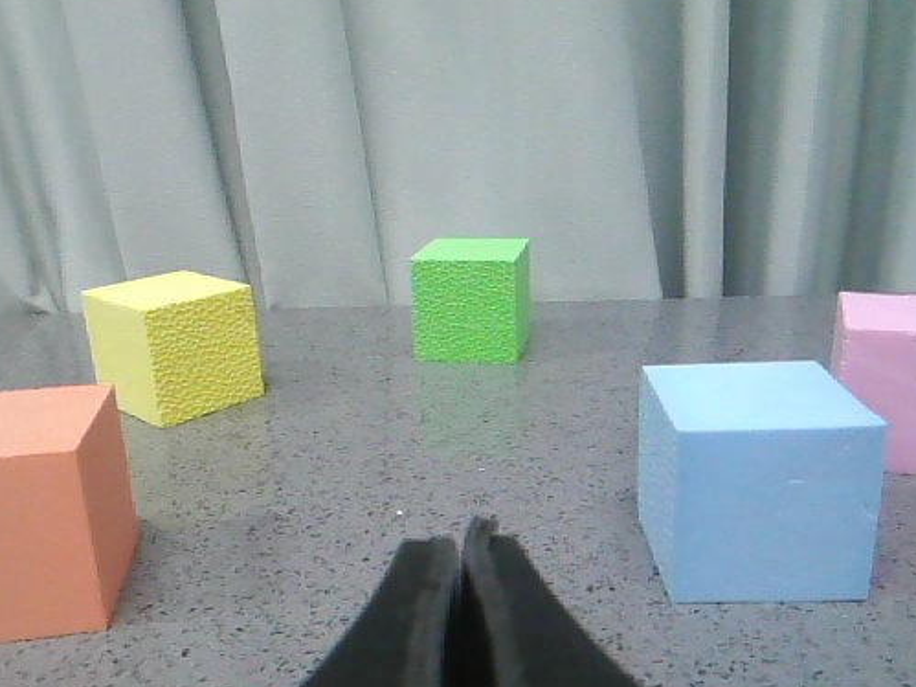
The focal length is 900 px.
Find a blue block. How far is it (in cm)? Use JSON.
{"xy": [759, 454], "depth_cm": 26.9}
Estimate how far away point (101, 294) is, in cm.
45.1
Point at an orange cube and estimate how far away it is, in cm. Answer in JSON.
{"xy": [0, 496], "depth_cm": 26.5}
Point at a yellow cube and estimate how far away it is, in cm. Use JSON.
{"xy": [175, 335], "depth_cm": 43.5}
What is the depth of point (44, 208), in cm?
65.4
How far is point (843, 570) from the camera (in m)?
0.281
